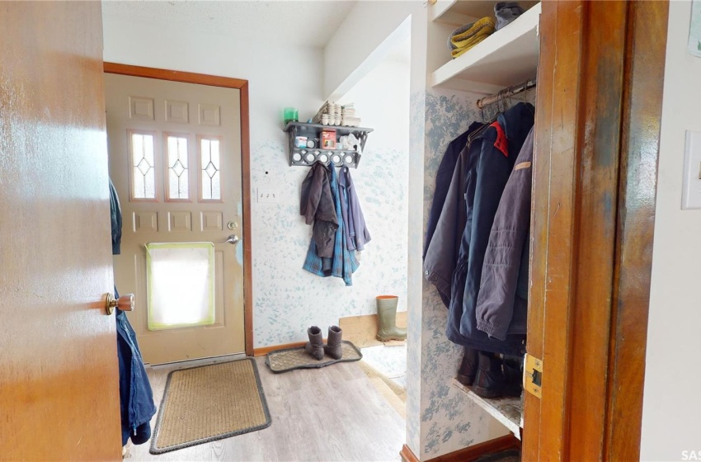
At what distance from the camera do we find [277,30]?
7.58 feet

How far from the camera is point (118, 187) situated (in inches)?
87.6

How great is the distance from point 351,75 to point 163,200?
152 centimetres

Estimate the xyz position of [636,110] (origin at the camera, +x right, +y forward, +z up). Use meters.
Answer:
(0.34, 0.40, 0.14)

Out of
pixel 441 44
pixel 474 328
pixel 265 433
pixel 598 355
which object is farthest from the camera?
pixel 265 433

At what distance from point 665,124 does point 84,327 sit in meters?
1.04

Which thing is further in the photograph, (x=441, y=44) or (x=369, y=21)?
(x=369, y=21)

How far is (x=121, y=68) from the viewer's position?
2178 mm

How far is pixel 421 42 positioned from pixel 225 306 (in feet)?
7.01

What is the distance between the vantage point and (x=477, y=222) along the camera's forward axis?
3.66 ft

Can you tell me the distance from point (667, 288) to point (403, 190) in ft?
8.34

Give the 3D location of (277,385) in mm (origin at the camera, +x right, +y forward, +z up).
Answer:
(-468, 2152, -991)

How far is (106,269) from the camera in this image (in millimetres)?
872

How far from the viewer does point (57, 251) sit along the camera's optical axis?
0.57 metres

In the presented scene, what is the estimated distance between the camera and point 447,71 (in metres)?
1.27

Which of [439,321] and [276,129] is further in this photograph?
[276,129]

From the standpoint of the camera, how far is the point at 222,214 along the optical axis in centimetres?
245

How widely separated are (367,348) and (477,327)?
1.90m

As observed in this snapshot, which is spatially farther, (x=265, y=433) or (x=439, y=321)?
(x=265, y=433)

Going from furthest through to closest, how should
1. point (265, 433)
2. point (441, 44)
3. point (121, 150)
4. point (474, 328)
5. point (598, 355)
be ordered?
point (121, 150) → point (265, 433) → point (441, 44) → point (474, 328) → point (598, 355)

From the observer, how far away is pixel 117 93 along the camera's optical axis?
86.0 inches

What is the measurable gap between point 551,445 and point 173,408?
2.04 meters

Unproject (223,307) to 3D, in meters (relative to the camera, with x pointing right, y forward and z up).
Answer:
(-0.95, 2.50, -0.57)
